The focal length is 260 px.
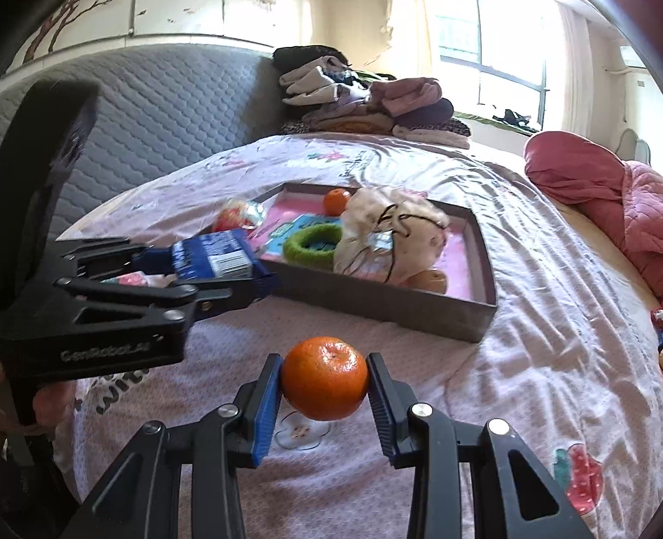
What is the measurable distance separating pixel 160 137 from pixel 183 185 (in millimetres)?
370

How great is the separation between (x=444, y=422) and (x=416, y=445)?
1.1cm

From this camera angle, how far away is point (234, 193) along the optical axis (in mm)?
459

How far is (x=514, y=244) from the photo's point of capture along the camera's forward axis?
0.31 meters

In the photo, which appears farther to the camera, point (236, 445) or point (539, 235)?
point (539, 235)

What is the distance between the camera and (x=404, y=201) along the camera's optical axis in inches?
7.67

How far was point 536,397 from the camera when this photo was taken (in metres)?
0.12

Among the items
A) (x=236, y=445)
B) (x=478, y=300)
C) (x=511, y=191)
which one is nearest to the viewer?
(x=236, y=445)

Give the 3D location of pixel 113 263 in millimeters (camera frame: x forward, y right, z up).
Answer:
(122, -136, 8)

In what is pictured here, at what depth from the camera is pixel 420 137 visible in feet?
3.49

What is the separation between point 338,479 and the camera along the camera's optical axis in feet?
0.34

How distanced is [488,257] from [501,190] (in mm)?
404

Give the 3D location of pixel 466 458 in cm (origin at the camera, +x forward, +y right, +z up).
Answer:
(5.7, 4.2, -5.7)

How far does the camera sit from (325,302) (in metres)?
0.21

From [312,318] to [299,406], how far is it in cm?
11.0

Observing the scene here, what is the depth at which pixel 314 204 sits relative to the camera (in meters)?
0.41

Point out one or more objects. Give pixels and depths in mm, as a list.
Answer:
- orange tangerine (324, 377): 94 mm
